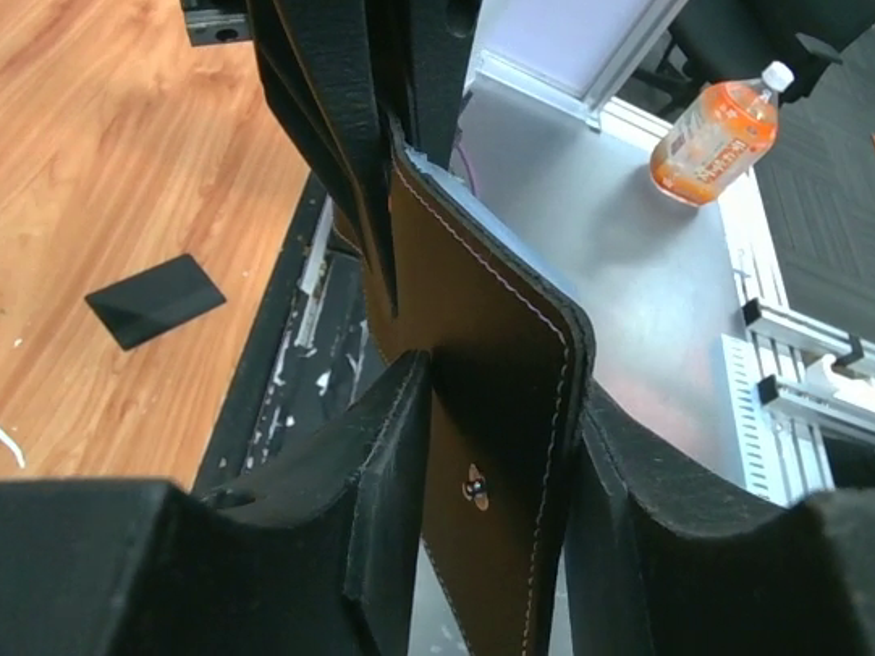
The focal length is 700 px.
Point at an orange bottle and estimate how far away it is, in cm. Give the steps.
Location: (722, 134)
Edge pixels: (664, 191), (787, 68)
Size in the image = sqrt((787 - 664)**2 + (191 - 68)**2) = 174 px
Actual size ~ 20.5 cm
Distance from the camera = focal length * actual size / size in the image = 700 * 20.5 / 174 = 82.5 cm
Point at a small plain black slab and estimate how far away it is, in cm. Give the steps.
Location: (165, 296)
Edge pixels: (103, 325), (206, 273)
Size in the image = sqrt((206 - 103)**2 + (325 - 273)**2) = 115 px
Actual size ~ 8.2 cm
Distance from the camera = focal length * actual size / size in the image = 700 * 8.2 / 115 = 49.9 cm
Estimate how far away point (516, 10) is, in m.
0.871
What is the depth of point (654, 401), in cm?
69.4
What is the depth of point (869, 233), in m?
3.049
